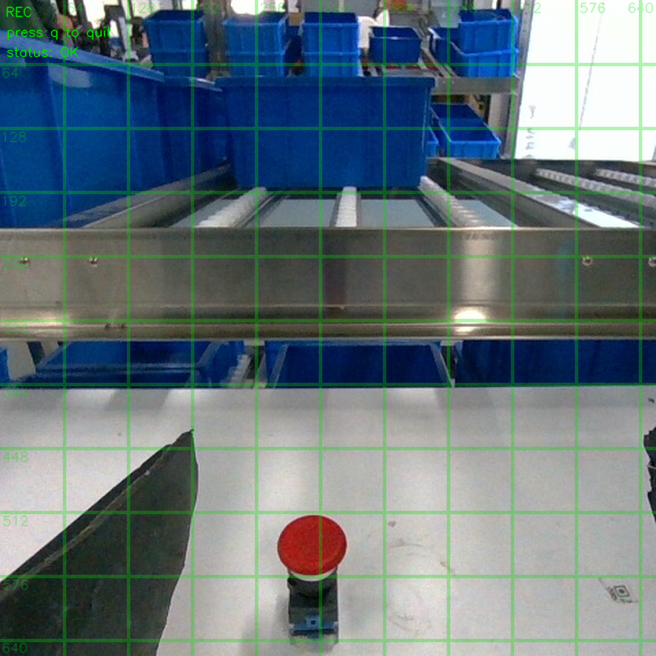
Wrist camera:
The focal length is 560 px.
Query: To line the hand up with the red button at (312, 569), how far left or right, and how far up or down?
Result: 39 mm left, 182 mm down
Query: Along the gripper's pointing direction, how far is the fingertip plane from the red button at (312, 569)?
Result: 115 mm
